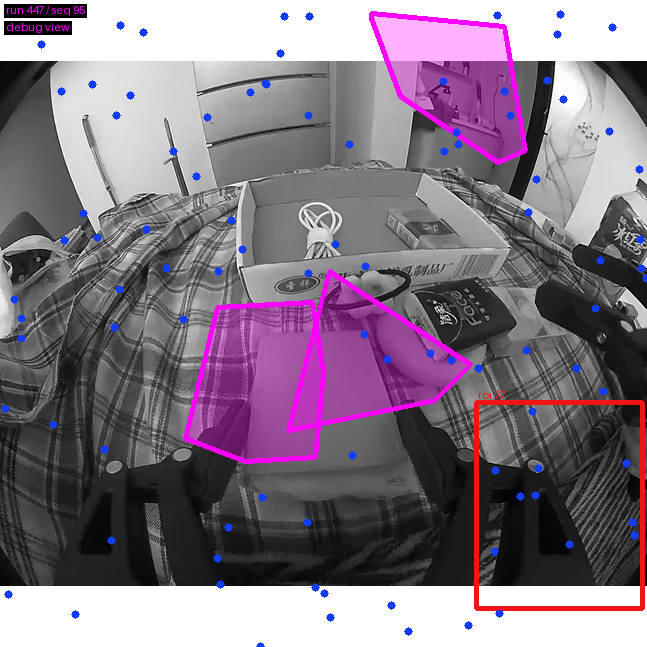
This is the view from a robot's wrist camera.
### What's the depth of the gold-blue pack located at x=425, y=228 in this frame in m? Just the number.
0.234

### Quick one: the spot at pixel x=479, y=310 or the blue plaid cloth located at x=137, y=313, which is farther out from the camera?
blue plaid cloth located at x=137, y=313

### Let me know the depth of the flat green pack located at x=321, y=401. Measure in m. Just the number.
0.121

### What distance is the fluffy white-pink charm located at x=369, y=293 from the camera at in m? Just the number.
0.155

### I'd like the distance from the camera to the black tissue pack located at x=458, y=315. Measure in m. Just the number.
0.138

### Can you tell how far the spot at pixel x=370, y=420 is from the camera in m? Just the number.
0.113

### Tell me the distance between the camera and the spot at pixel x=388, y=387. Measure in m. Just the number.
0.153

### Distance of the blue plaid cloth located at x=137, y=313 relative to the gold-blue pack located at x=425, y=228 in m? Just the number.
0.292

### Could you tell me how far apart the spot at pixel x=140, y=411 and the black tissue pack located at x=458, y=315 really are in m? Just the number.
0.222

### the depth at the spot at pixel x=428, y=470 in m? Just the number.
0.073

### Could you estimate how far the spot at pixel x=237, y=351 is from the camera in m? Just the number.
0.172

